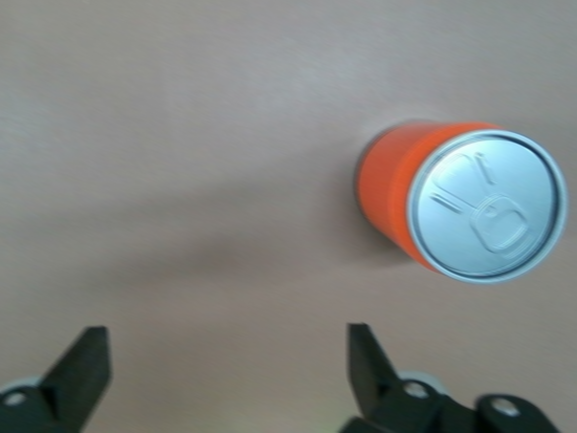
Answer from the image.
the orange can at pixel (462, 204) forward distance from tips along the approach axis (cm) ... 25.8
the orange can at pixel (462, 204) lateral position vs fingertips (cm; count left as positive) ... -22.9
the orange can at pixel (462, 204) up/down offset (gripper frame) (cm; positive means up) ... 0.7
